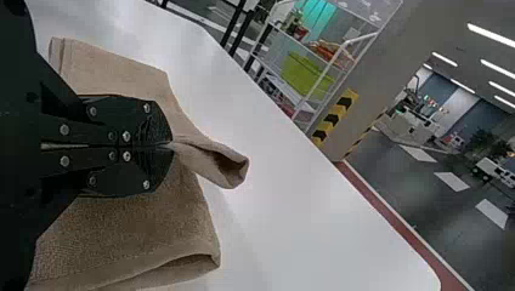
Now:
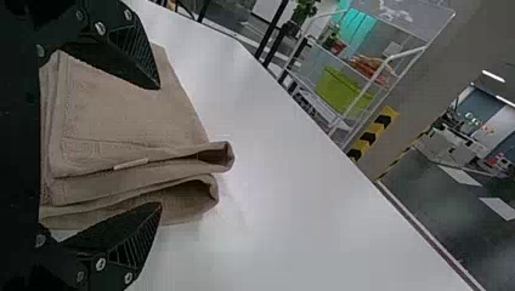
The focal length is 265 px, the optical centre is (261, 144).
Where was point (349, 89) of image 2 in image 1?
[311, 72]
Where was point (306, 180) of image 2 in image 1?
[256, 143]
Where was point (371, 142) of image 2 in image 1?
[334, 123]
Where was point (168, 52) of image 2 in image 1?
[132, 37]
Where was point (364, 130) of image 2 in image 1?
[328, 112]
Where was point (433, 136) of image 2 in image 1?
[395, 118]
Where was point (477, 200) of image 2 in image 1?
[433, 175]
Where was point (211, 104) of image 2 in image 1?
[174, 83]
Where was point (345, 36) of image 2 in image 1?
[308, 22]
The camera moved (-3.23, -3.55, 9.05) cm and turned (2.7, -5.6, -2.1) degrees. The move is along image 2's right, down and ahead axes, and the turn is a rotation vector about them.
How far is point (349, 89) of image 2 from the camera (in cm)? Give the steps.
In image 1: (311, 72)
Lens distortion: small
Without the rotation = (311, 72) rotated by (-2.7, 5.6, 2.1) degrees = (340, 86)
Shift in x = 340 − 349 = -9 px, too small to triangulate
Depth by eye ≈ 166.2 cm
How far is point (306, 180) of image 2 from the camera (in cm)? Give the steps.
In image 1: (256, 143)
Lens distortion: small
Without the rotation = (256, 143) rotated by (-2.7, 5.6, 2.1) degrees = (282, 156)
Shift in x = 282 − 306 = -24 px
Pixels from centre = 282 − 261 = 21 px
Depth = (focal length × move right − pixels from centre × move ahead) / shift = (265 × (-3.23) − 21 × 9.05) / (-24) = (-855.95 − 190.05) / (-24) = -1046 / (-24) = 43.6 cm
